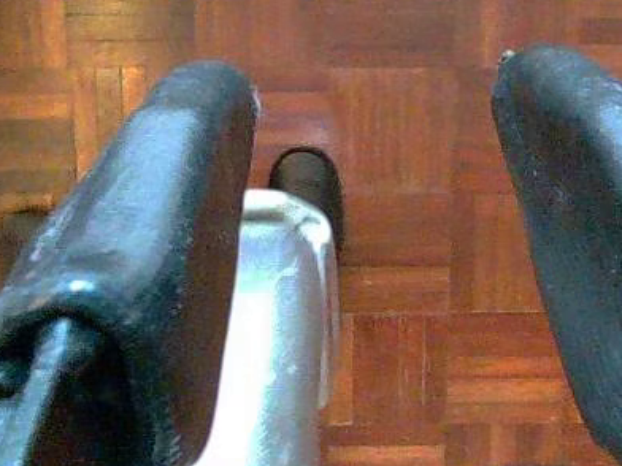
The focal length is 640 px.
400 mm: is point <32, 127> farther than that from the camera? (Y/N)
Y.

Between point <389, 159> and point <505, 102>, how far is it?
568 mm.

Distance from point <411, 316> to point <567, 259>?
638 mm.

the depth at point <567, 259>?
73 mm.

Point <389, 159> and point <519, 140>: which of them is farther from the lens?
Point <389, 159>.

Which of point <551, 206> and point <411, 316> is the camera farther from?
Point <411, 316>.

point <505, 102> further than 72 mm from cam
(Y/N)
Y.

